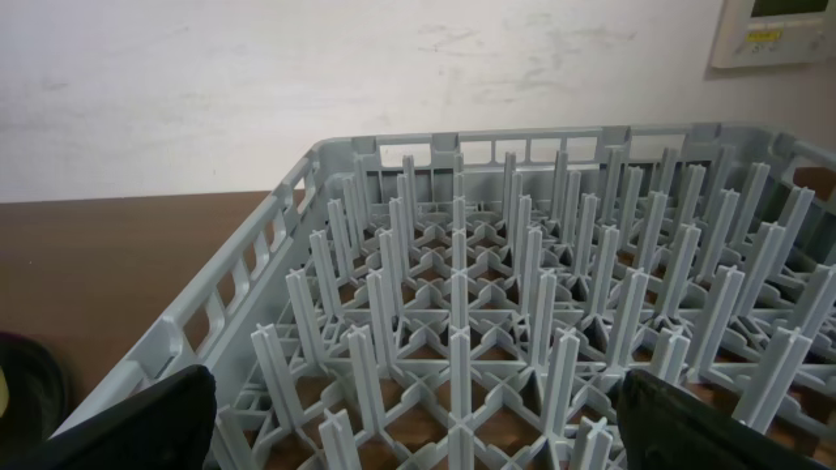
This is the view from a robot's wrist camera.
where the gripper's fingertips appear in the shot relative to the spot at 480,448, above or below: above
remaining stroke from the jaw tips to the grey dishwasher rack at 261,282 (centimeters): 21.9
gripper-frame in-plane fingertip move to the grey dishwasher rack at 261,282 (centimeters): 12.3 to the left, 10.5 down
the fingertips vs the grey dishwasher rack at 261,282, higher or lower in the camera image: lower
